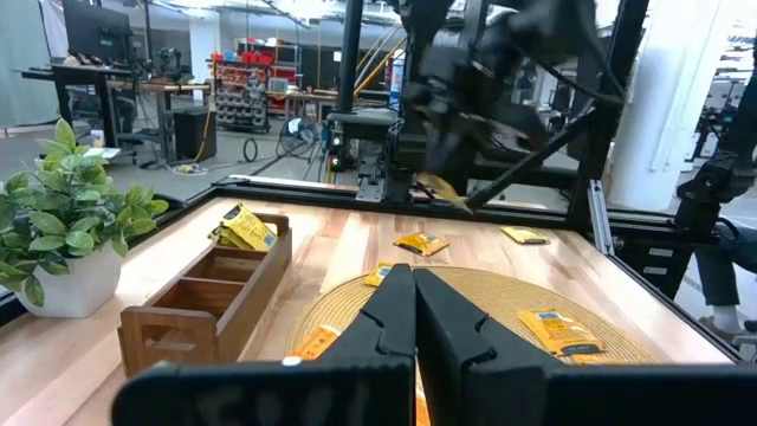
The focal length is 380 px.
A hand reaching in from which edge of the photo is more likely to knock the wooden box near (191, 327), left or right?
(A) right
(B) left
Answer: B
The wooden box near (191, 327) sits toward which compass direction, west or east, if this photo was taken with the camera level and looking south?
(A) west
(B) east
Answer: B
